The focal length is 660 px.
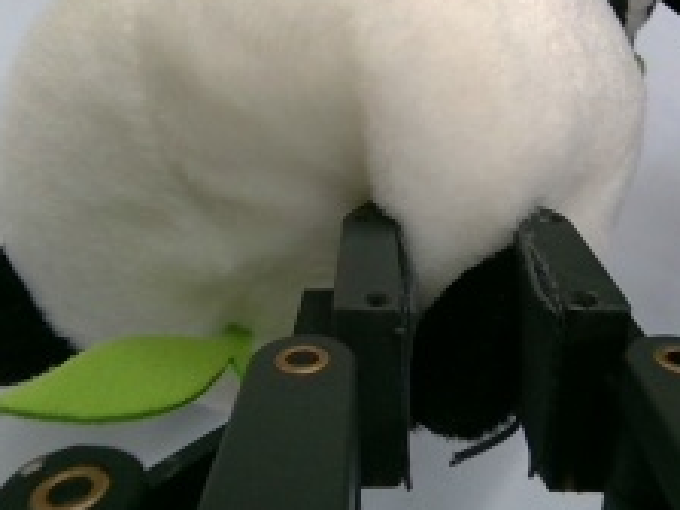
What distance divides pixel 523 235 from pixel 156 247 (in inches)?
2.63

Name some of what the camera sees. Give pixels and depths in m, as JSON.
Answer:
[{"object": "green felt leaf", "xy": [116, 374], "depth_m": 0.121}]

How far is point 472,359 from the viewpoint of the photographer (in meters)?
0.093

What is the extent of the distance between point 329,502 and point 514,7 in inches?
2.73

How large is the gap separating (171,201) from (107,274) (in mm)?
25

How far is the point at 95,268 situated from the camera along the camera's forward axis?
0.130 m

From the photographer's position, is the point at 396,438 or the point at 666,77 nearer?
the point at 396,438

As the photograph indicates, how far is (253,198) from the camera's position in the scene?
10.9 centimetres

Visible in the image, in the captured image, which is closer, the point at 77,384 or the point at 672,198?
the point at 77,384

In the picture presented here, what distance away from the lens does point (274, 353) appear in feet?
0.243

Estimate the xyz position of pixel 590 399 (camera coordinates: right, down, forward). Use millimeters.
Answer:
(30, 17, 78)

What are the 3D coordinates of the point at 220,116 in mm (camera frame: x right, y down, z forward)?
(-17, -20, 97)

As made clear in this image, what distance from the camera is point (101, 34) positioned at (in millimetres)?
99

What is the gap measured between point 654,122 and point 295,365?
37.1 centimetres

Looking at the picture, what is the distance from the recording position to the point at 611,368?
7.6 cm

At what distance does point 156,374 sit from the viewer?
0.409ft

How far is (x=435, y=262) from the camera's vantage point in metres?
0.096

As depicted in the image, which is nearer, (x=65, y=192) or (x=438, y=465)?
(x=65, y=192)
